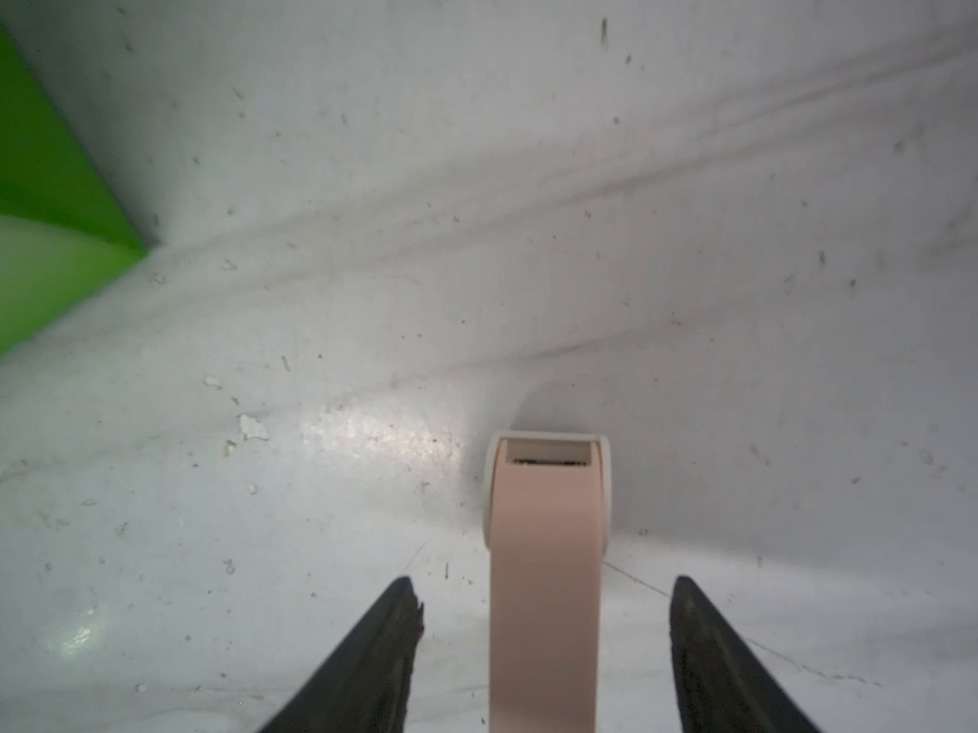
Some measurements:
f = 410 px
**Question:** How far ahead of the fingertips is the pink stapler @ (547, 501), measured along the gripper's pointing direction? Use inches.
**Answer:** 0.2 inches in the pointing direction.

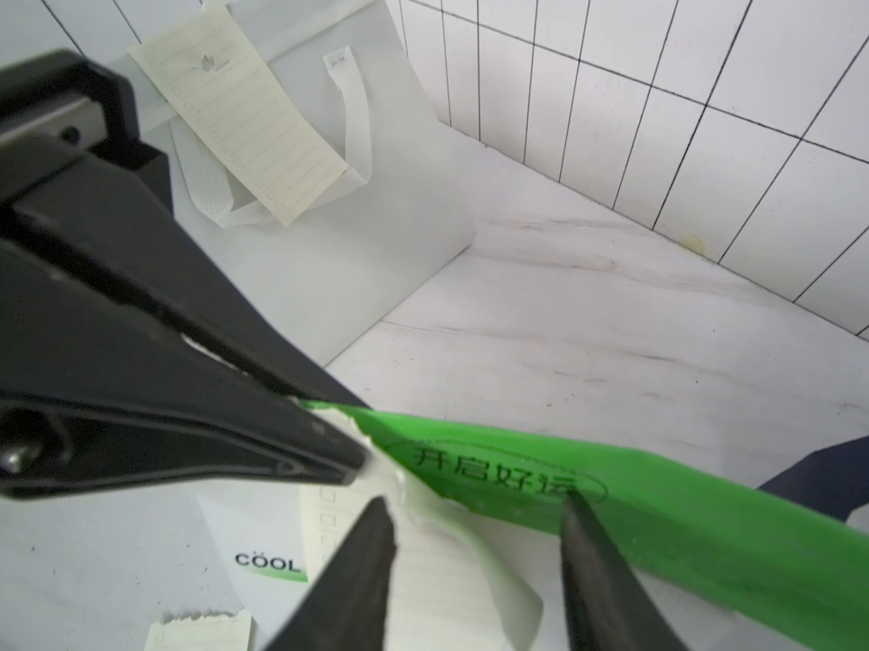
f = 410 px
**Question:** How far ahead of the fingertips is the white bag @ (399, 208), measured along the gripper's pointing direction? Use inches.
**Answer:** 12.3 inches in the pointing direction.

